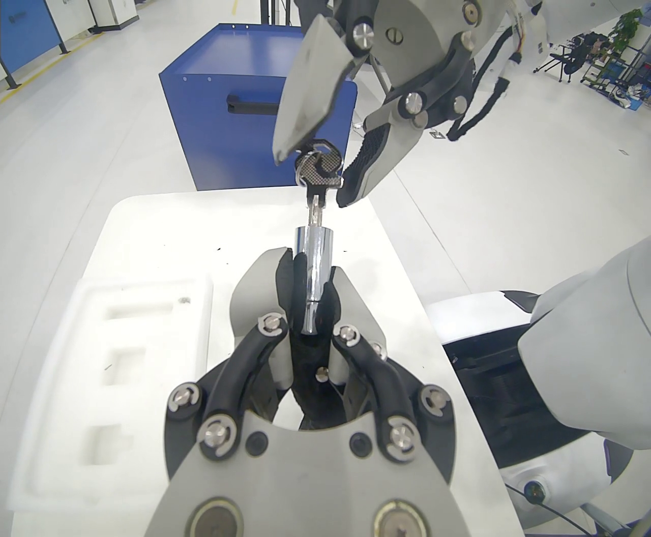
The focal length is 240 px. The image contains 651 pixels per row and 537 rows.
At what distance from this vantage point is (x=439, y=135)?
2.251 meters

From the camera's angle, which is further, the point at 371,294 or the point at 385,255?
the point at 385,255

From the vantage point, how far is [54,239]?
3.966 ft

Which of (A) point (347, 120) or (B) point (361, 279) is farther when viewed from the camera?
(A) point (347, 120)

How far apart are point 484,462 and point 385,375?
36.8cm

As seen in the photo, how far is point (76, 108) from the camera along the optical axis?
2082 mm

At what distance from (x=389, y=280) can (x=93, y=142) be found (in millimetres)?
2459

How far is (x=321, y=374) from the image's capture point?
10.6 centimetres

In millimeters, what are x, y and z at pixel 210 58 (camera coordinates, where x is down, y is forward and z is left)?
(-518, 557, 242)

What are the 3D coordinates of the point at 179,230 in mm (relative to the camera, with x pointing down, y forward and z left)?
(-90, 507, 278)

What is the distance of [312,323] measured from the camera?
4.20 inches

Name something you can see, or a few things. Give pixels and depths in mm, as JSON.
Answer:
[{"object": "white foam tray", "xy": [61, 331], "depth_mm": 325}, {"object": "key", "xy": [317, 170], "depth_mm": 112}, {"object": "blue cabinet", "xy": [229, 131], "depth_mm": 552}, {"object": "table", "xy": [153, 229], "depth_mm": 502}, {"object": "lock", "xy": [314, 248], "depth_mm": 113}]

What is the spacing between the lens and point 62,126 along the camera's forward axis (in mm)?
1881

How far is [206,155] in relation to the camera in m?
0.592

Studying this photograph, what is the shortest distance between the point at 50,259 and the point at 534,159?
12.150ft

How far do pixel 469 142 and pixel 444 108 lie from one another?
279.1 centimetres

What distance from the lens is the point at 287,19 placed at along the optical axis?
9.862ft
